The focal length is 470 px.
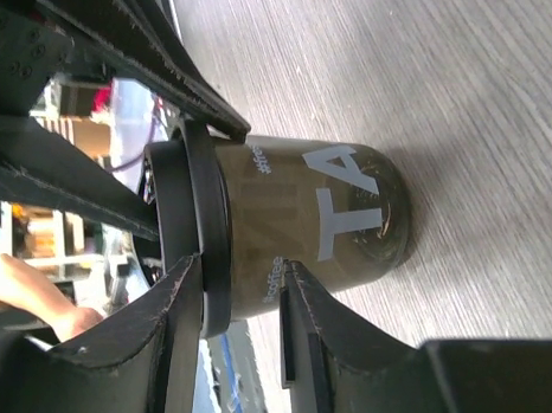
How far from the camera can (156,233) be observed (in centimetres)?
18.1

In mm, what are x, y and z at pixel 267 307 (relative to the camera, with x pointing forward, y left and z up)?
(173, 3, -38)

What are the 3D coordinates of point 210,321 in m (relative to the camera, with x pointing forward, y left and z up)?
(0.157, 0.023, -0.039)

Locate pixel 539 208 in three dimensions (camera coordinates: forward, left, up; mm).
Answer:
(155, -86, -1)

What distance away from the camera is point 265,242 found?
159mm

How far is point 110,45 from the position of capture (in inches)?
5.50

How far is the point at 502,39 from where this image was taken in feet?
0.539

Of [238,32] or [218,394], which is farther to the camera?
[218,394]

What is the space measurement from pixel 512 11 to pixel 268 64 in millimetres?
188

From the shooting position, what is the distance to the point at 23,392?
36 millimetres

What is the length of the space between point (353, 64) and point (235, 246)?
13.3 centimetres

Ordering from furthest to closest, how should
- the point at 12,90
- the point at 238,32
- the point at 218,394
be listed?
the point at 218,394 → the point at 238,32 → the point at 12,90

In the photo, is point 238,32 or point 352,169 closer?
point 352,169

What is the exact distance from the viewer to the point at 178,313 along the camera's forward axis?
3.74 inches

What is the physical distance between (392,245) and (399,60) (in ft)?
0.270

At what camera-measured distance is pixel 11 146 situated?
0.505ft

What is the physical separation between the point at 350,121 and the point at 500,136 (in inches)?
3.53

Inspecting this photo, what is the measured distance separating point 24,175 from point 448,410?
15.1 centimetres

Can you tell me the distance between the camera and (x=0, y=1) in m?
0.142

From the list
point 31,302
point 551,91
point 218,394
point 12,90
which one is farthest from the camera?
point 31,302

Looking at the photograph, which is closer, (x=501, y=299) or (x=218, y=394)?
(x=501, y=299)

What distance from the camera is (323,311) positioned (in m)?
0.098

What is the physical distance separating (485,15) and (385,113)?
60 millimetres
